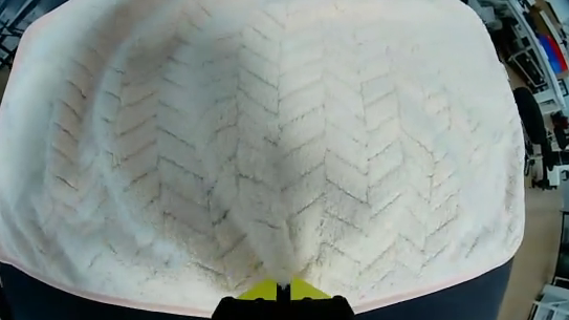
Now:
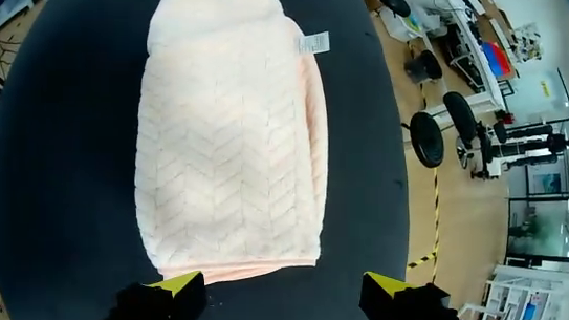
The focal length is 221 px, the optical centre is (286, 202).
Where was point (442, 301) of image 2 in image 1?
on the gripper
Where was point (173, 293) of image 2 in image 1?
on the gripper
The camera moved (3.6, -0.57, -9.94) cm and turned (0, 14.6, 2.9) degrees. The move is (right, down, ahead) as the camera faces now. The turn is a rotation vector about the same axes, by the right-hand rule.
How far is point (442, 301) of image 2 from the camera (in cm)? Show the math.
Same point in image 1: it moves with the camera, so can't triangulate
Estimated depth ≈ 6.2 cm
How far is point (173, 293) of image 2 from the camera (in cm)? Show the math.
Same point in image 1: it moves with the camera, so can't triangulate
Estimated depth ≈ 7.3 cm
